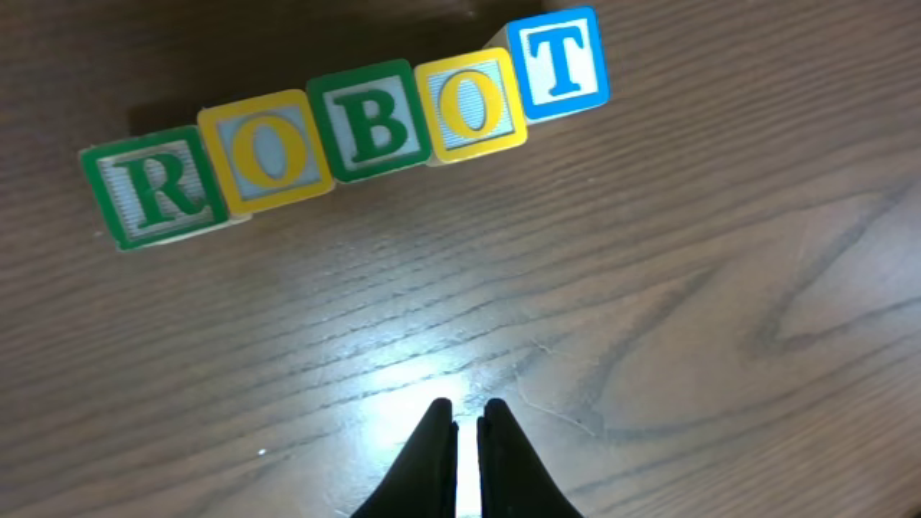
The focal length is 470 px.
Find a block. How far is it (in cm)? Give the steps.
Location: (366, 102)
Edges: (356, 69), (384, 171)
Size in the image = √((384 - 356)² + (171 - 69)²) = 106 px
Real size ≈ 2.9 cm
Depth = focal length × real size / size in the image = 470 × 2.9 / 106 = 12.9 cm
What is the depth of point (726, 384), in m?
0.22
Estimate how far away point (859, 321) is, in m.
0.23
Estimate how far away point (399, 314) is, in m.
0.18
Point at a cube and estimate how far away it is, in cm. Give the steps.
Location: (261, 135)
Edges: (251, 98), (280, 205)
Size in the image = √((280 - 251)² + (205 - 98)²) = 111 px
Real size ≈ 3.0 cm
Depth = focal length × real size / size in the image = 470 × 3.0 / 111 = 12.7 cm
